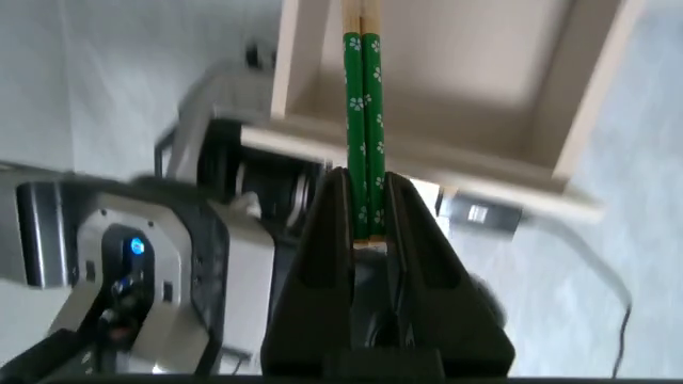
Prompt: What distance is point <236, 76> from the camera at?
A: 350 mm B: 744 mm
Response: B

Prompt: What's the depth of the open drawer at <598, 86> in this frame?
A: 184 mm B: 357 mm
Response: B

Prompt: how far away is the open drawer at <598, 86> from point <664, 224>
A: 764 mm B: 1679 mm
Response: A

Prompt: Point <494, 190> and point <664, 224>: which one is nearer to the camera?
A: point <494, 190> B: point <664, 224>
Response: A

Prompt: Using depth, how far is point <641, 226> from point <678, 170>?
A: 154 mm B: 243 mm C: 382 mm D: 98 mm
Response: A

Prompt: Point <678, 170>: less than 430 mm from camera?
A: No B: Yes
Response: A

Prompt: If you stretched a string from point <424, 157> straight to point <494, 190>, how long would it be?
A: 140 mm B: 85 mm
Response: B

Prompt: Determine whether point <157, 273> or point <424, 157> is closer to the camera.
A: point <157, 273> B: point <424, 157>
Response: A

